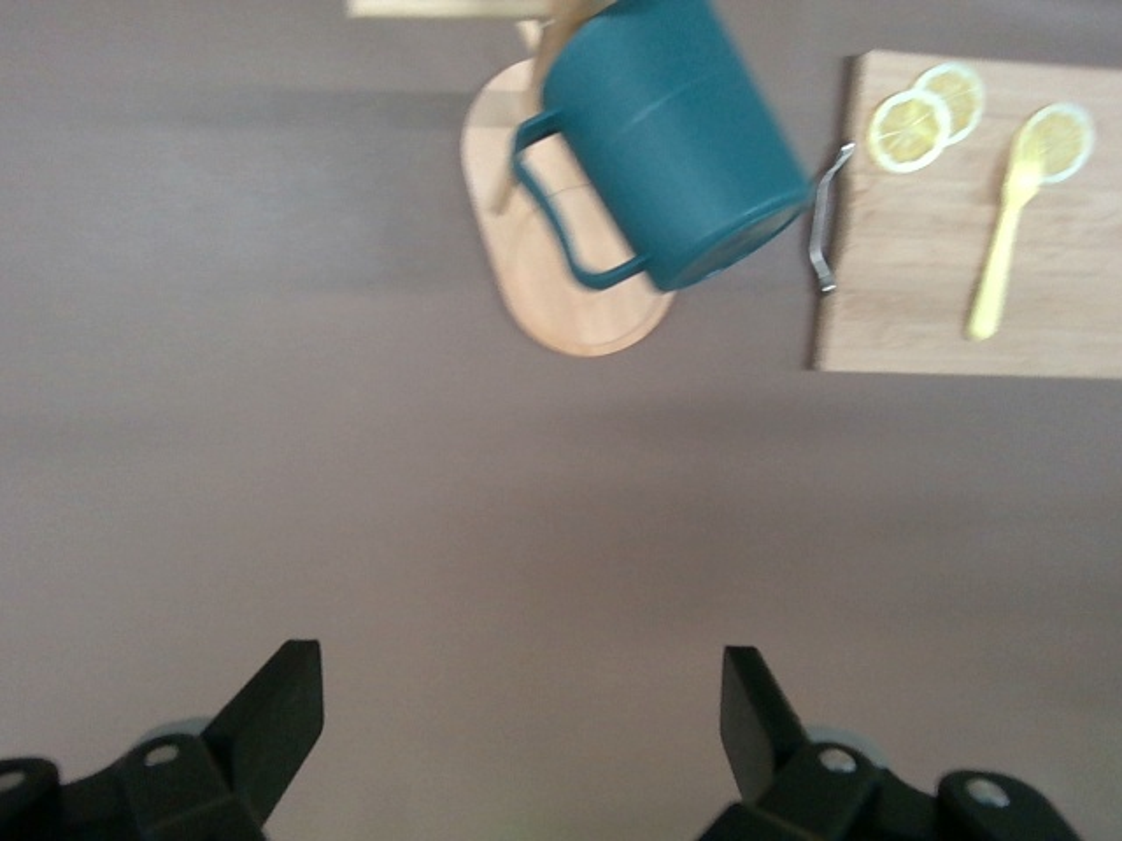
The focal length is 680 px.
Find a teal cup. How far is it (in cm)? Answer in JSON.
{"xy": [653, 100], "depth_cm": 24.7}
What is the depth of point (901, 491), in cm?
60.5
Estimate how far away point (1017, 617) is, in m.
0.65
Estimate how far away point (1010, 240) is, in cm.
53.4
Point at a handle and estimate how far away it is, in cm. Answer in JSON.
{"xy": [987, 310], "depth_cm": 54.6}
